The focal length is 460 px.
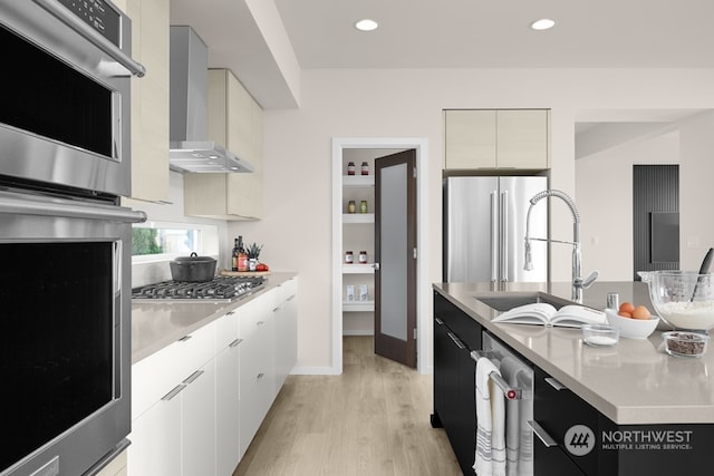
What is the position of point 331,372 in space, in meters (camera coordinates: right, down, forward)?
(-0.22, 1.19, 4.09)

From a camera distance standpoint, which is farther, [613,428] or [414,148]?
[414,148]

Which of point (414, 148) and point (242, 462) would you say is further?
point (414, 148)

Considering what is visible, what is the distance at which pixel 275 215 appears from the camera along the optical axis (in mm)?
4152

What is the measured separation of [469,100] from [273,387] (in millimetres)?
2907

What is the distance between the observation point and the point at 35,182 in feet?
2.43

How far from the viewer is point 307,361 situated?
13.6ft

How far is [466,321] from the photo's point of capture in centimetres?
199

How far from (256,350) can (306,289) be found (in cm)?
165

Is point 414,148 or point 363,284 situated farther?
point 363,284

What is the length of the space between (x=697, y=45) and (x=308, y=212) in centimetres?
345

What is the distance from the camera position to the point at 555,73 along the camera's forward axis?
163 inches

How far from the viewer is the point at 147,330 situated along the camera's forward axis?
1.47m

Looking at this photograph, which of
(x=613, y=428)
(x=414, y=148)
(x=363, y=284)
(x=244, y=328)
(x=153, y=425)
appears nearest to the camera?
(x=613, y=428)

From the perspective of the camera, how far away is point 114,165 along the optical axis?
0.94 m

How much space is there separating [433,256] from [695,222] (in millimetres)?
2611

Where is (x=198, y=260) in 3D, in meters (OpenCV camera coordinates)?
(-0.93, 0.13, 2.72)

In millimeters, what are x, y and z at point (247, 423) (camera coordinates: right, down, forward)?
(-551, 928, 2328)

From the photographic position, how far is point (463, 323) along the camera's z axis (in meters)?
2.05

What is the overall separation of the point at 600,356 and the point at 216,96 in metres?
2.76

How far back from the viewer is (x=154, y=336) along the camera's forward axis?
139 cm

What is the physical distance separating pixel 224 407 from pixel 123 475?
35.9 inches

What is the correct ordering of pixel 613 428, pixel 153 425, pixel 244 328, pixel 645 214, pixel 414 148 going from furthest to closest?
1. pixel 645 214
2. pixel 414 148
3. pixel 244 328
4. pixel 153 425
5. pixel 613 428
